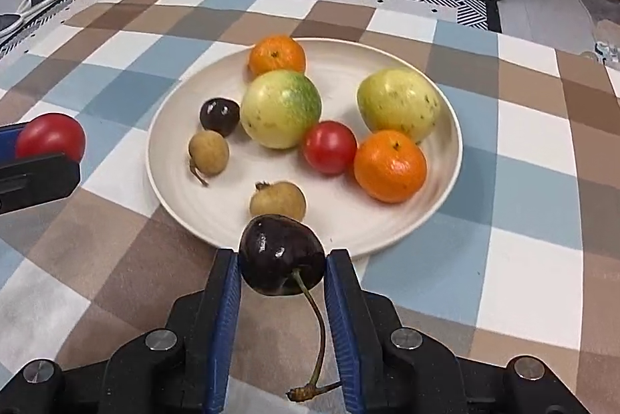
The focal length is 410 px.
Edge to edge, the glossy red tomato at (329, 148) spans 35 mm.
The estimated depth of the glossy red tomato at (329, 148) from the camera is 274 mm.
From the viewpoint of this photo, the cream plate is 270 mm away.
